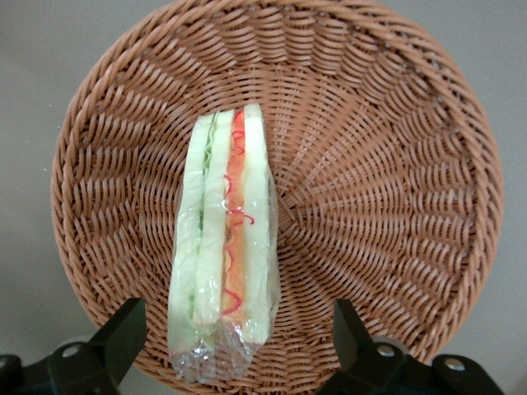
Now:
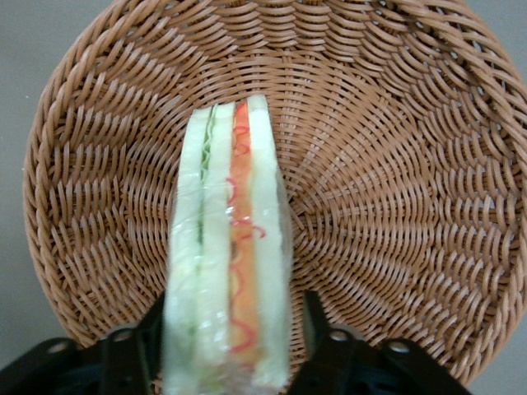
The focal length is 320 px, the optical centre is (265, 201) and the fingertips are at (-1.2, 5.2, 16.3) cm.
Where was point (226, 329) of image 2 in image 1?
[219, 295]
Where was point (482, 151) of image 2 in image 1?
[444, 150]
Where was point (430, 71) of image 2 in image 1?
[399, 83]
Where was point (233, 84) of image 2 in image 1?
[232, 94]
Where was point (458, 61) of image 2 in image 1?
[420, 75]
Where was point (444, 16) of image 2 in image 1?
[406, 39]
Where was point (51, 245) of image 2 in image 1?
[74, 234]
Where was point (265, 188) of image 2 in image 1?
[256, 183]
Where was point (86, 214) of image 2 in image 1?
[103, 208]
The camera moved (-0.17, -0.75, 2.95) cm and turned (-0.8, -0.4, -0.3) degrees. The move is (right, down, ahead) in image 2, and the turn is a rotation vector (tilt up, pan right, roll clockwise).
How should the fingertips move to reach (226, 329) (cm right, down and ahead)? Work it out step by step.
Same point in image 1: (219, 295)
Lens distortion: small
With the camera's turn undone = (219, 295) rotated by (0.8, 0.4, 0.3) degrees = (221, 290)
Parallax in y = 290 - 329 = -39 px
Pixels from centre = 290 - 201 = 89 px
Depth = (focal length × move down - pixels from centre × move ahead) / parallax = (320 × (-0.75) - 89 × 2.95) / (-39) = (-240 - 262.55) / (-39) = -502.55 / (-39) = 12.9 cm
Right of the camera = (x - centre x) × depth / focal length = (226 - 265) × 12.9 / 320 = -1.6 cm
Down from the camera = (y - centre y) × depth / focal length = (329 - 201) × 12.9 / 320 = 5.2 cm
From the fingertips = (right, down, depth) - fingertips = (-1.6, 5.2, 12.9) - (-1.2, 5.2, 16.3) = (-0.4, 0.0, -3.4) cm
Between the fingers? maybe
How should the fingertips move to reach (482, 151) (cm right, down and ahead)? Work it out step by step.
Same point in image 1: (444, 150)
Lens distortion: small
With the camera's turn undone = (444, 150) rotated by (0.8, 0.4, 0.3) degrees = (448, 146)
Parallax in x = 448 - 482 = -34 px
Pixels from centre = 448 - 265 = 183 px
Depth = (focal length × move right - pixels from centre × move ahead) / parallax = (320 × (-0.17) - 183 × 2.95) / (-34) = (-54.4 - 539.85) / (-34) = -594.25 / (-34) = 17.5 cm
Right of the camera = (x - centre x) × depth / focal length = (482 - 265) × 17.5 / 320 = 11.9 cm
Down from the camera = (y - centre y) × depth / focal length = (151 - 201) × 17.5 / 320 = -2.7 cm
From the fingertips = (right, down, depth) - fingertips = (11.9, -2.7, 17.5) - (-1.2, 5.2, 16.3) = (13.1, -7.9, 1.2) cm
Between the fingers? no
